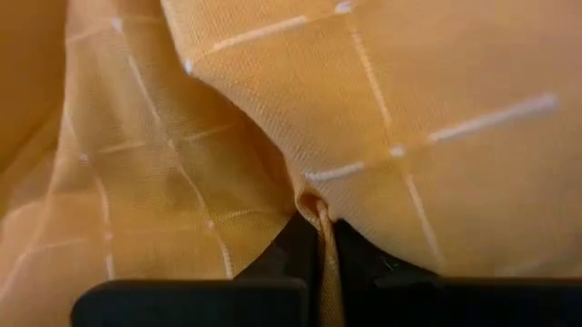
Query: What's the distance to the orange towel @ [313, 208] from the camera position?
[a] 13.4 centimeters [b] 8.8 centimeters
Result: [b]
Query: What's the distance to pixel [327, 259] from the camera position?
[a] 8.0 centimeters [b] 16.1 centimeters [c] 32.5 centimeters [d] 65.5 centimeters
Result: [a]
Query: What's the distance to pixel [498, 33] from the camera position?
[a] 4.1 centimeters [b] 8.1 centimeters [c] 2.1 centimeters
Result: [b]
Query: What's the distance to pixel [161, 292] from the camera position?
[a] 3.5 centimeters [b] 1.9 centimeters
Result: [a]
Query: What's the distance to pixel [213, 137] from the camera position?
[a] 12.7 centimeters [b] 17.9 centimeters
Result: [a]
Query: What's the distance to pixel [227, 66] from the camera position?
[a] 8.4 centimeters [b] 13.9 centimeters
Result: [a]
